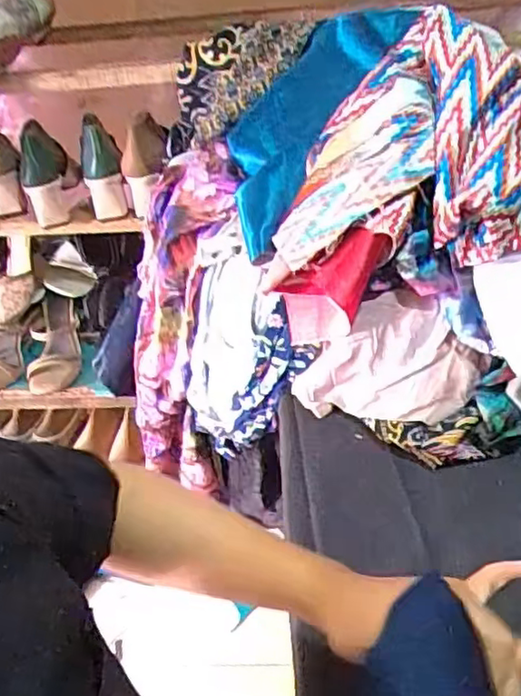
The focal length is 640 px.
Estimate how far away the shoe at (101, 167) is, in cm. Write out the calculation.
Opposite edges: (93, 115), (110, 221)
Actual size across the view ≈ 16.2 cm
Apparent size = √((110 - 93)² + (221 - 115)²) = 107 px
Distance from the camera = focal length × actual size / apparent size = 640 × 16.2 / 107 = 96.9 cm
